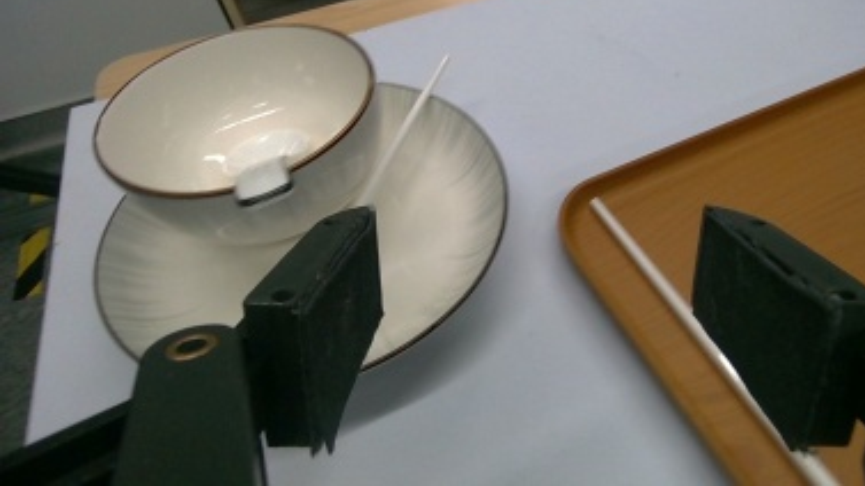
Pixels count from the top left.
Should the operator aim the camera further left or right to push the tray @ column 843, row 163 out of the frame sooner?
left

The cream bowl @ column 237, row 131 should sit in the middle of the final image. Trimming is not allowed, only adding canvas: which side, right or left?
left

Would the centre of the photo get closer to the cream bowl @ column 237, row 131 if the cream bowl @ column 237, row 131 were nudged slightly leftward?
no

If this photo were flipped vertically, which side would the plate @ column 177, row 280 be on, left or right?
left

